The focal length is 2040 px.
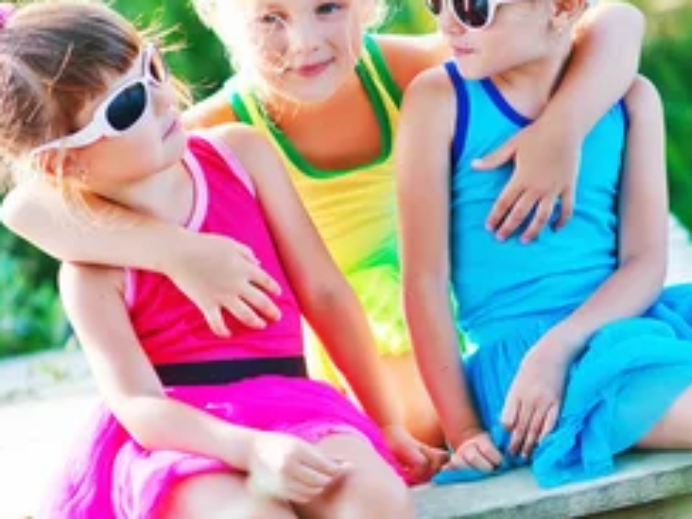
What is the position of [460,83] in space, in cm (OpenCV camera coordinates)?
(15, -23, 272)

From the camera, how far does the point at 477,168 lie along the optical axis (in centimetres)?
267

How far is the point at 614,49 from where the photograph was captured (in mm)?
2717

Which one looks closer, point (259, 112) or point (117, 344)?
point (117, 344)

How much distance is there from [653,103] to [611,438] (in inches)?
21.5

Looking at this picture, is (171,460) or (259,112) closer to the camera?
(171,460)

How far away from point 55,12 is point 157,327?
0.41m

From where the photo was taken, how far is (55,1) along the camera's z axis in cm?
256

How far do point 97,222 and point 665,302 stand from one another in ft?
2.50

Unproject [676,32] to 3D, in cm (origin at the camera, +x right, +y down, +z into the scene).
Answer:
(89, -61, 547)

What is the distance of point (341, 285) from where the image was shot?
2.64 m

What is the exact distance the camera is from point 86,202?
256 cm

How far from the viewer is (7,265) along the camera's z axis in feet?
14.1

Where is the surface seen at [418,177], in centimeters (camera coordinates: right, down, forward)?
(9, -11, 268)

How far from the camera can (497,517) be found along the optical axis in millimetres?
2371

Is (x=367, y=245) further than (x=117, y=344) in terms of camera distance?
Yes

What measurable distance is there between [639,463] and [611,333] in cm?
20

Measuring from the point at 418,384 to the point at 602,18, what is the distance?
0.58 m

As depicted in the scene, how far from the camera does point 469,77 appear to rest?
270cm

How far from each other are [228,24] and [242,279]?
447 millimetres

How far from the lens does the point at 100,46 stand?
249 cm
